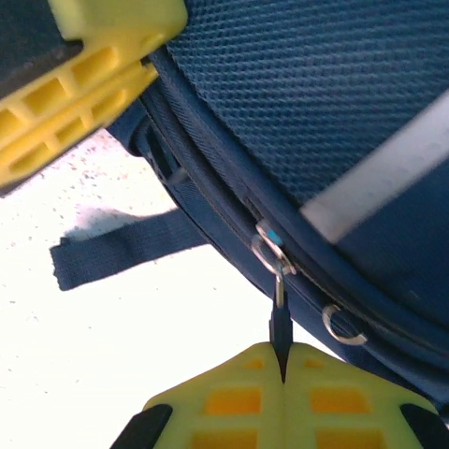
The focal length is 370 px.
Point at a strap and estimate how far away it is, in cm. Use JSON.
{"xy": [94, 259], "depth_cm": 21.0}
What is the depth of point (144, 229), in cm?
20.9
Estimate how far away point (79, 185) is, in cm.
22.4
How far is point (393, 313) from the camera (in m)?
0.100
